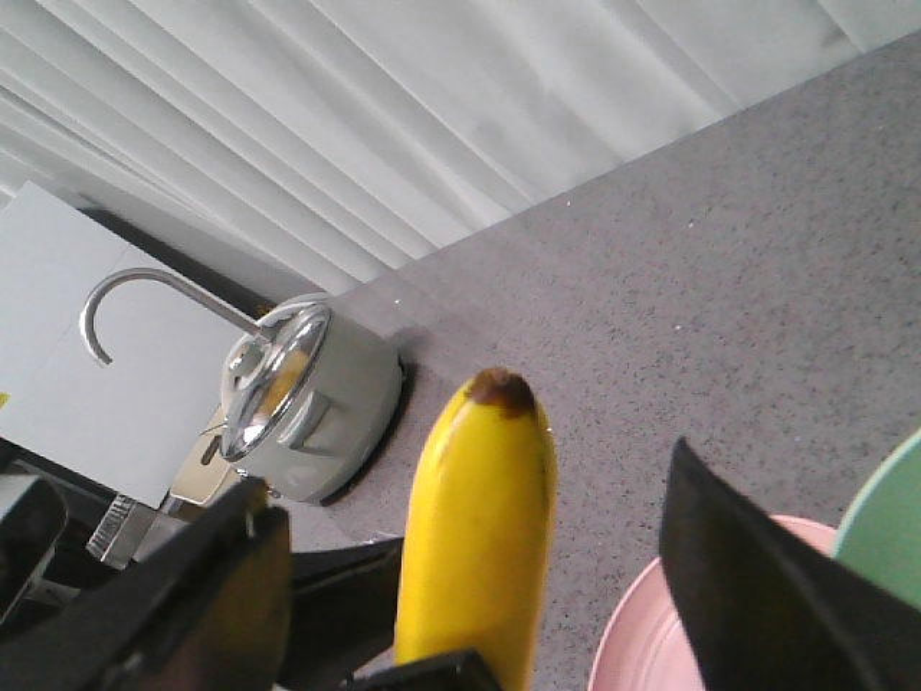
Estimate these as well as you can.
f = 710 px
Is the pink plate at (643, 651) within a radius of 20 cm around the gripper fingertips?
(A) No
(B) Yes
(A) No
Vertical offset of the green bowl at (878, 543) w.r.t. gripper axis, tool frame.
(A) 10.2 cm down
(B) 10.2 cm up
(A) 10.2 cm down
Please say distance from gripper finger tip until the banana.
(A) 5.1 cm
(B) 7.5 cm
(A) 5.1 cm
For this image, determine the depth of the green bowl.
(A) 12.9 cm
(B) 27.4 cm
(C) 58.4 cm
(B) 27.4 cm
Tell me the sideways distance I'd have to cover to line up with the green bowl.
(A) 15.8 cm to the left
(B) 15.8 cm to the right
(B) 15.8 cm to the right
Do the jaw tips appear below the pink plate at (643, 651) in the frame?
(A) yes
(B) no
(B) no
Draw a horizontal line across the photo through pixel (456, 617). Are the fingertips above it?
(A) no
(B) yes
(B) yes
